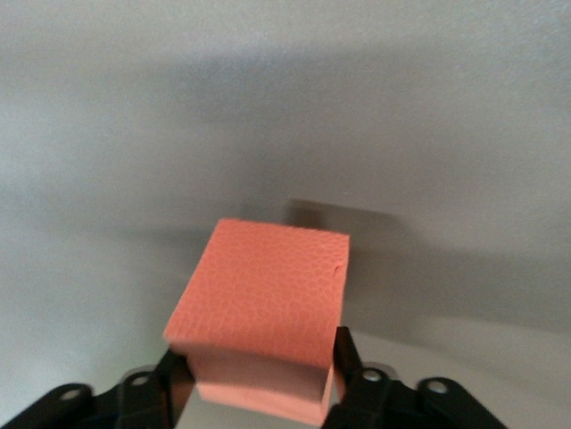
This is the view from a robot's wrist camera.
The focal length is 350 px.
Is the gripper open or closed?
Partly open, closed around an object.
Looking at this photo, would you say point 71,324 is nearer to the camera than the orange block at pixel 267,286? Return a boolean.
False
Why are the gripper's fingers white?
The gripper's fingers are black, not white.
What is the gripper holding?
It is holding an orange block with a textured surface.
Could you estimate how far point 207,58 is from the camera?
Roughly 17.5 cm.
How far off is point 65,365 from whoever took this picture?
Roughly 35.4 cm.
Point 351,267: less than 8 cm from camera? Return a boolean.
False
